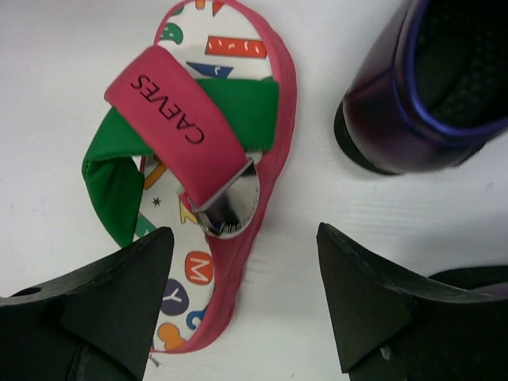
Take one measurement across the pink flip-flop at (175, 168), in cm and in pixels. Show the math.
Physical size: about 11.6 cm
Edge pixels: (93, 140), (268, 201)
Size in the image = sqrt((268 - 93)^2 + (201 - 140)^2) = 185 px
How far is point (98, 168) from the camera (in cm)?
16.9
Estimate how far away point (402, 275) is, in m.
0.09
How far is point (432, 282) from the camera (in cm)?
8.0
